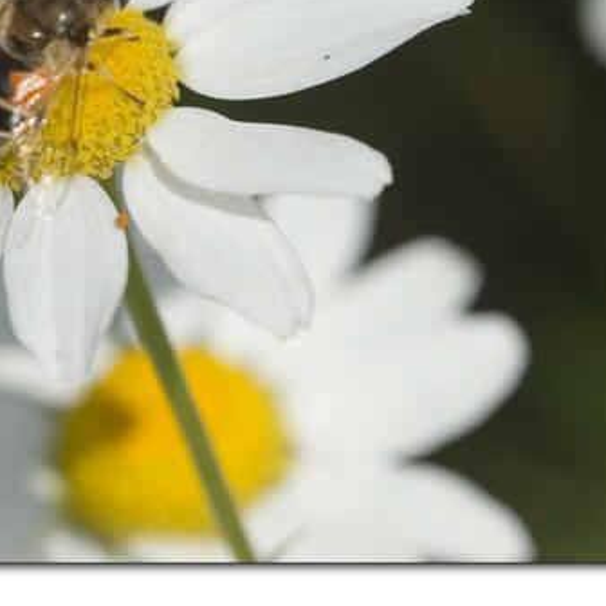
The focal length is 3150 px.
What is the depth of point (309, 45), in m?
0.142
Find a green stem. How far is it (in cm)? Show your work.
Location: (184, 408)
Edges: (130, 246), (246, 560)
Apparent span = √((246 − 130)² + (560 − 246)²) = 335 px
Physical span ≈ 1.5 cm
Distance from the camera = focal length × physical span ÷ apparent span = 3150 × 1.5 ÷ 335 = 14.1 cm
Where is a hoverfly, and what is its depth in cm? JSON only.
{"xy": [18, 53], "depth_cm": 14.4}
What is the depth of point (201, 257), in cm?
13.9
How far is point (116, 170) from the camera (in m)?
0.146
